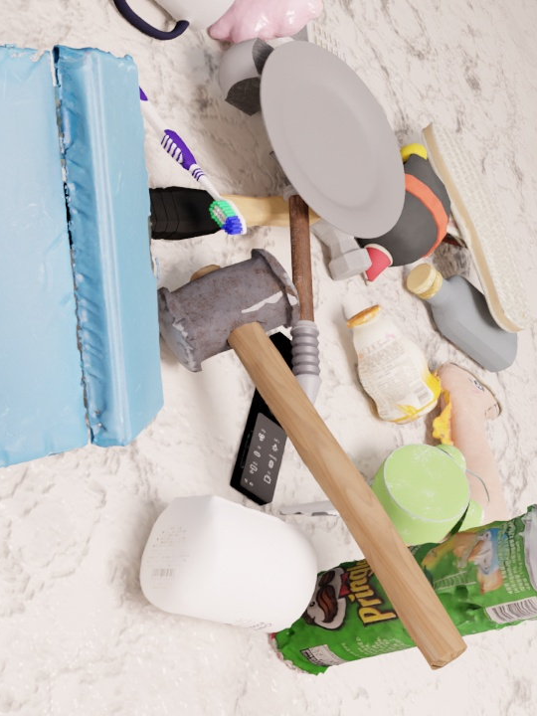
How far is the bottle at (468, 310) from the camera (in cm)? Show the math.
Edge pixels: (419, 263), (506, 369)
Physical size: about 15.1 cm
Size in the image = sqrt((506 - 419)^2 + (369 - 263)^2) = 137 px
Focal length: about 910 px
Depth = focal length * physical size / size in the image = 910 * 15.1 / 137 = 100.3 cm
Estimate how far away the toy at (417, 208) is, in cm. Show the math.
Edge pixels: (427, 152), (366, 279)
Physical size: about 14.0 cm
Size in the image = sqrt((427 - 366)^2 + (279 - 152)^2) = 141 px
Depth = focal length * physical size / size in the image = 910 * 14.0 / 141 = 90.4 cm
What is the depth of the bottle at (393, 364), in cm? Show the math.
Edge pixels: (359, 310), (419, 418)
Physical size: about 11.3 cm
Size in the image = sqrt((419 - 359)^2 + (418 - 310)^2) = 124 px
Depth = focal length * physical size / size in the image = 910 * 11.3 / 124 = 82.9 cm
